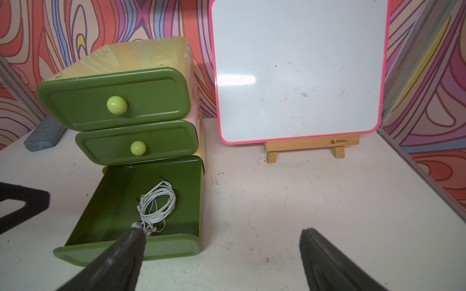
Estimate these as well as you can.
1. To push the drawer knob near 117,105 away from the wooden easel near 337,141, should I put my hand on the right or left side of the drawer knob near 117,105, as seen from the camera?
right
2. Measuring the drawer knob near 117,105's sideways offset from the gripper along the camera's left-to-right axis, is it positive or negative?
negative
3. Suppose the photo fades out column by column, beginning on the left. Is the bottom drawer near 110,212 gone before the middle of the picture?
yes
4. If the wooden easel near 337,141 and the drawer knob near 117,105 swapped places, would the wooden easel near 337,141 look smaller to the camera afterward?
no
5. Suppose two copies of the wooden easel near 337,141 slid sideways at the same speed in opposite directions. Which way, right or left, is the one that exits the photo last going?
left
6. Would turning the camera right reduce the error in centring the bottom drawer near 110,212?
no
